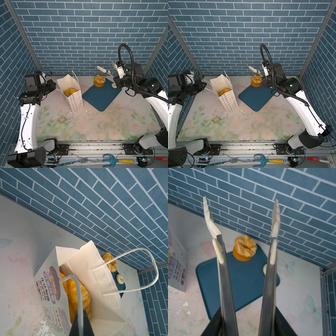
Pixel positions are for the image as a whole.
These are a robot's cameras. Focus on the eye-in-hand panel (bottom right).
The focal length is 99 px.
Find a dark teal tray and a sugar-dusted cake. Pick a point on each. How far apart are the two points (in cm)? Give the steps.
Dark teal tray: at (243, 283), depth ≈ 50.2 cm
Sugar-dusted cake: at (244, 248), depth ≈ 50.4 cm
Difference in the image plane ≈ 16.6 cm
Depth difference = 50.4 − 50.2 = 0.2 cm
Total distance = √(difference in the image plane² + depth difference²) = √(16.6² + 0.2²) = 16.6 cm
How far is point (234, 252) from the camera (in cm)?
53.9
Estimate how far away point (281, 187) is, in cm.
40.4
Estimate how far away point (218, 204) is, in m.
0.591
